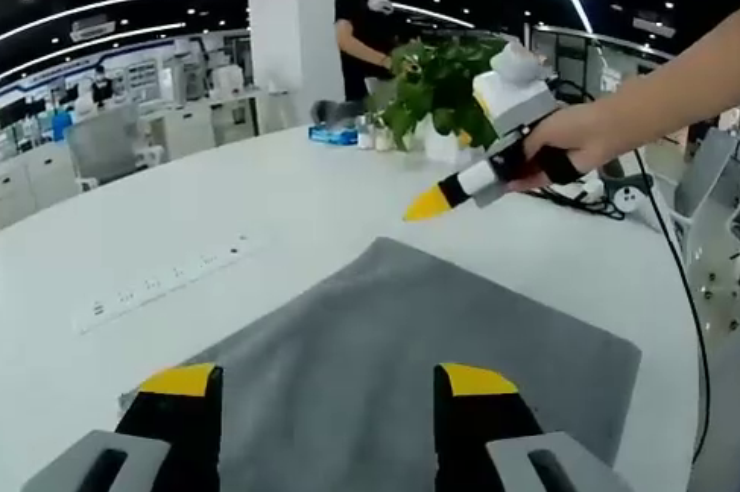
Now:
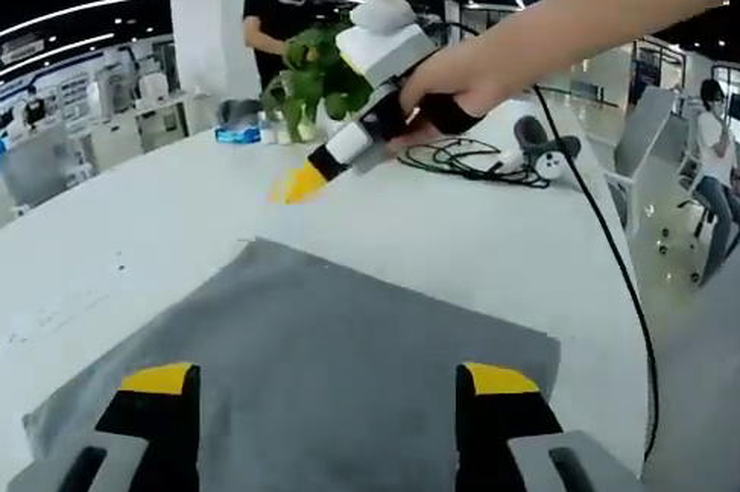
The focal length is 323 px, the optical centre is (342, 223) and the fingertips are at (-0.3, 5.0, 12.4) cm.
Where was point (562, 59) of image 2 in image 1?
[660, 129]
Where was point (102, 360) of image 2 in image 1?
[225, 344]
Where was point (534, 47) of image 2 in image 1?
[637, 118]
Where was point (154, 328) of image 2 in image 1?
[290, 314]
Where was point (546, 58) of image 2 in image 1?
[646, 128]
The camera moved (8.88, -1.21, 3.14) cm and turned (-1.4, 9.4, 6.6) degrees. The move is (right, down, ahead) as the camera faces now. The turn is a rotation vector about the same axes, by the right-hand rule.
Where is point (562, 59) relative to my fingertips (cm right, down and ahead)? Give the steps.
Same point in image 1: (660, 129)
Lens distortion: too large to triangulate
Depth by eye ≈ 17.0 cm
Right of the camera ≈ 16.0 cm
Down from the camera ≈ -11.9 cm
Offset = (right, down, depth) − fingertips = (16.0, -11.9, 17.0) − (-0.3, 5.0, 12.4) = (16.3, -16.9, 4.6) cm
Between the fingers? no
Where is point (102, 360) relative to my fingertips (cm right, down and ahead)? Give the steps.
Same point in image 1: (225, 344)
Lens distortion: too large to triangulate
Depth by eye ≈ 22.4 cm
Right of the camera ≈ -22.9 cm
Down from the camera ≈ 13.1 cm
Offset = (right, down, depth) − fingertips = (-22.9, 13.1, 22.4) − (-0.3, 5.0, 12.4) = (-22.6, 8.1, 10.0) cm
Between the fingers? no
